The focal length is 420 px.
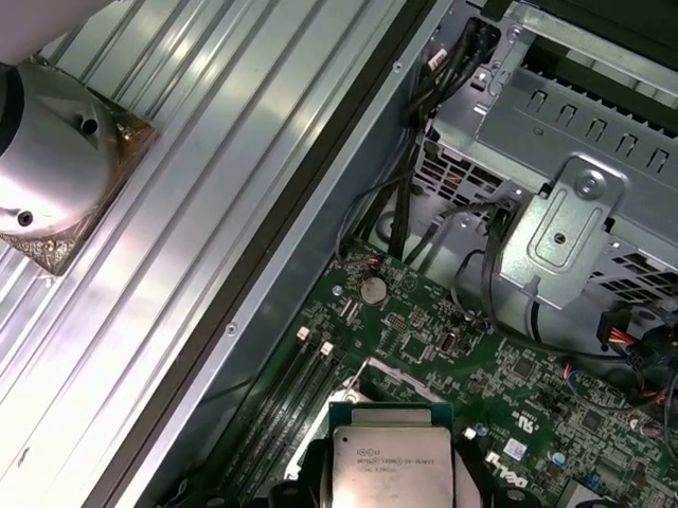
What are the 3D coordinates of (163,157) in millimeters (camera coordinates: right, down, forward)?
(-152, -91, 366)

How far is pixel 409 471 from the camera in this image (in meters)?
0.147

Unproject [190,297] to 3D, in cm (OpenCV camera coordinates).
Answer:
(-12.5, 3.2, 35.6)

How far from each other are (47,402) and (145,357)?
93 millimetres

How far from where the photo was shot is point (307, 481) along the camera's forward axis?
0.131m

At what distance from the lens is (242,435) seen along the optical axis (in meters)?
0.312

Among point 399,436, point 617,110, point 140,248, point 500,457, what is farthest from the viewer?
point 140,248

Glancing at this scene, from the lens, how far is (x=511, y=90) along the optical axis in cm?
24.6

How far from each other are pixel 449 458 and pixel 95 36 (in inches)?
17.39

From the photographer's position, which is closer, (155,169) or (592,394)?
(592,394)

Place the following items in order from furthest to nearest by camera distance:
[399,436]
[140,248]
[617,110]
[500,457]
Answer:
[140,248], [500,457], [617,110], [399,436]

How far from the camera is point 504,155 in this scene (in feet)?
0.794

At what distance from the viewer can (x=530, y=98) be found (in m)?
0.246

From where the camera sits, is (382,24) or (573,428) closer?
(573,428)

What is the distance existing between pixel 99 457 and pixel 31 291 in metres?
0.154

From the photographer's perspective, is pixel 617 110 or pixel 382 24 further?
pixel 382 24

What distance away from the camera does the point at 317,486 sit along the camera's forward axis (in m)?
0.129

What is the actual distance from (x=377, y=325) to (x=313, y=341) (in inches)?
1.97

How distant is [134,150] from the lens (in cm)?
36.6

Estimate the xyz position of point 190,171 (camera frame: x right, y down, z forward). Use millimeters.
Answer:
(-128, -77, 365)

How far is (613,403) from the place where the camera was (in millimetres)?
303

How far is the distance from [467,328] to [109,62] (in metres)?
0.384

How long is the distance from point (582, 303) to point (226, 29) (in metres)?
0.380
